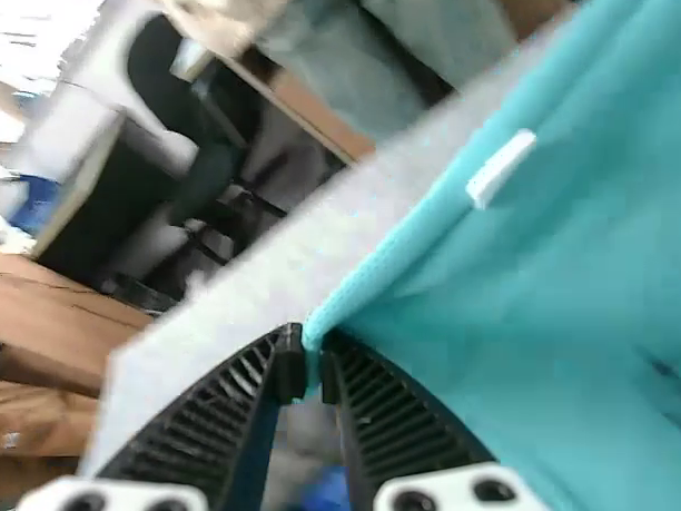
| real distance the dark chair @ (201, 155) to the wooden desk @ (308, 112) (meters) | 0.94 |
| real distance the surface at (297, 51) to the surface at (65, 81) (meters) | 1.57 |
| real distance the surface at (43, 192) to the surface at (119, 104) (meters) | 0.52 |
